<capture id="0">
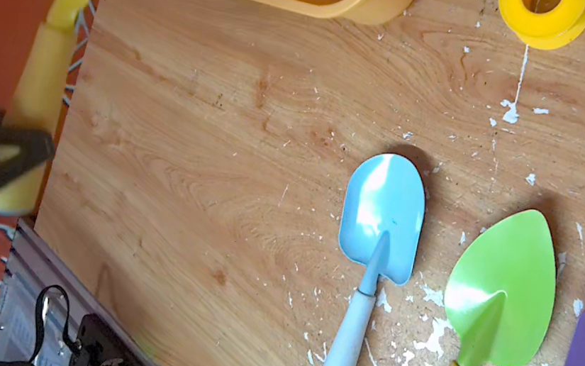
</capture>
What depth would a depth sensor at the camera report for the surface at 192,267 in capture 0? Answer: 52.4 cm
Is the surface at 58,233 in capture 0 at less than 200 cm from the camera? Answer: yes
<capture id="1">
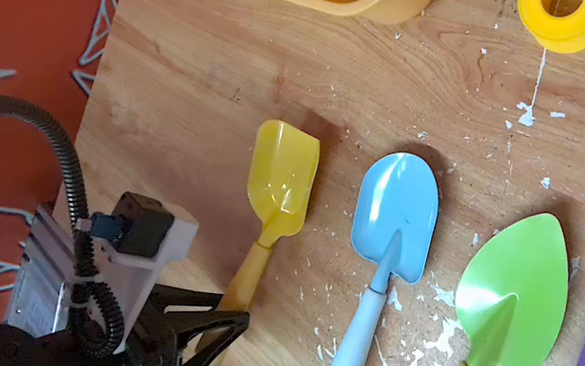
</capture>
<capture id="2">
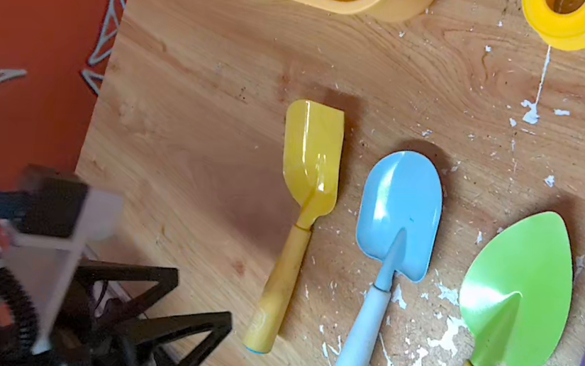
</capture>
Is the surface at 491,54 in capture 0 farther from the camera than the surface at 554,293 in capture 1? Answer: yes
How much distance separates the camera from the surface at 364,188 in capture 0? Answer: 36.4 cm
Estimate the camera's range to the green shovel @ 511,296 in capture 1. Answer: 29.6 cm
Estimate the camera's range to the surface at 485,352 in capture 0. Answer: 30.4 cm
